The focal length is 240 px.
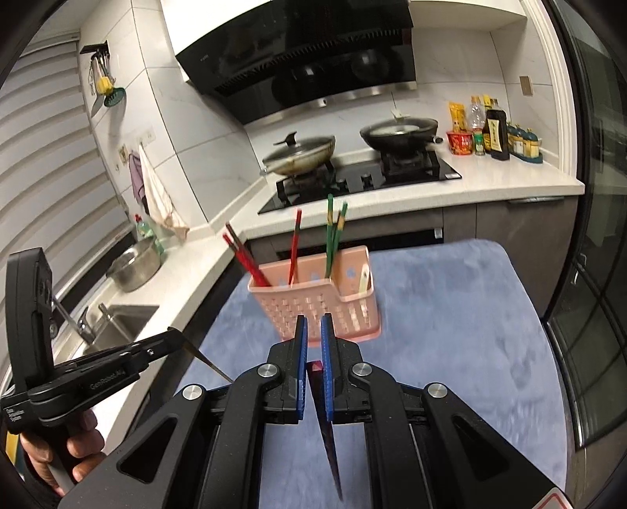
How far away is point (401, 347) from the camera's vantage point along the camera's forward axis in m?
0.359

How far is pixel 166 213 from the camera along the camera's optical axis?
0.782 m

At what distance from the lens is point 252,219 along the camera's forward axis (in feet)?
2.901

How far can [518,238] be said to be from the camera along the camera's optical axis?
0.636 metres

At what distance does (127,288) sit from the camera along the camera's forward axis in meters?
0.726

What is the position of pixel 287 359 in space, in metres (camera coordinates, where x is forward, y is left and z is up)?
(0.087, 0.010, -0.037)

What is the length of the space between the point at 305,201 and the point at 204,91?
67.7 cm

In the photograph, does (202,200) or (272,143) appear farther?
(272,143)

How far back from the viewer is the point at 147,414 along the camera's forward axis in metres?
0.362

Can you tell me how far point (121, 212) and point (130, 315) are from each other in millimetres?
588

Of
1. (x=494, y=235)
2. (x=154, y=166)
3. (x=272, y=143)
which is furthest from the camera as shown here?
(x=272, y=143)

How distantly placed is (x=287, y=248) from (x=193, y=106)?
0.734m

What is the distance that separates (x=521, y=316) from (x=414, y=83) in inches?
40.97

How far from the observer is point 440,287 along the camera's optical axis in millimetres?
427

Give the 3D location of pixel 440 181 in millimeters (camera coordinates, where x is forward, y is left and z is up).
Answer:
(685, -409, 267)

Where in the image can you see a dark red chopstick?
(327,431)

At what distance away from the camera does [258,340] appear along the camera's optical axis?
46.7cm

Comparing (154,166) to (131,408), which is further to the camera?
(154,166)
